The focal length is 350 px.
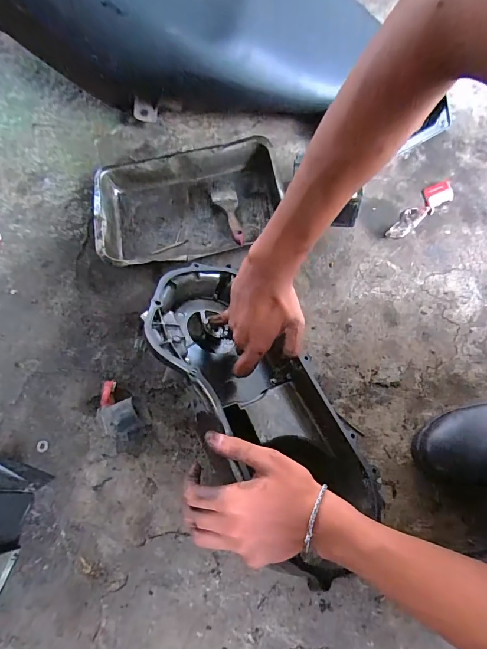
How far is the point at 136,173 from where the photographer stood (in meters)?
0.657

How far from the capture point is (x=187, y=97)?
0.690 meters

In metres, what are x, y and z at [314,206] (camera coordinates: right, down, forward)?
(0.068, -0.107, 0.337)

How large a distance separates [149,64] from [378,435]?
0.694 metres

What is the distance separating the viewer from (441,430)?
43.1 centimetres

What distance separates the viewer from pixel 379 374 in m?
0.509

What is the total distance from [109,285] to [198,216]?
0.194 metres

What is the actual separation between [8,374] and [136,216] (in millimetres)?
328

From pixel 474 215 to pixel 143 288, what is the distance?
575mm

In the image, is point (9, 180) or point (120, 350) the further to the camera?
point (9, 180)

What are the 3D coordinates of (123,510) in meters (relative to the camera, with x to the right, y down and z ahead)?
(-0.164, 0.260, 0.470)

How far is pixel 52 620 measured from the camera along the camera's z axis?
413 mm

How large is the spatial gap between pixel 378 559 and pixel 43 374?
1.747ft

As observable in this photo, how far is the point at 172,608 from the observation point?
412mm

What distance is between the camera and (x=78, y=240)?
2.130 ft

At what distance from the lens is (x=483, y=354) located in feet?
1.643

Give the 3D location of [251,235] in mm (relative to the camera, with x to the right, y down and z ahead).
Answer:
(18, -145, 617)

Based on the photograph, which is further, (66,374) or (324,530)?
(66,374)

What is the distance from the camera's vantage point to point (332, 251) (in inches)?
23.63

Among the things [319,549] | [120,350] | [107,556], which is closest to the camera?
[319,549]

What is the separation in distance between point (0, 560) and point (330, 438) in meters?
0.416

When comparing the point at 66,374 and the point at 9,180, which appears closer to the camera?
the point at 66,374

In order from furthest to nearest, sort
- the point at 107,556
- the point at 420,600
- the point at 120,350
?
1. the point at 120,350
2. the point at 107,556
3. the point at 420,600
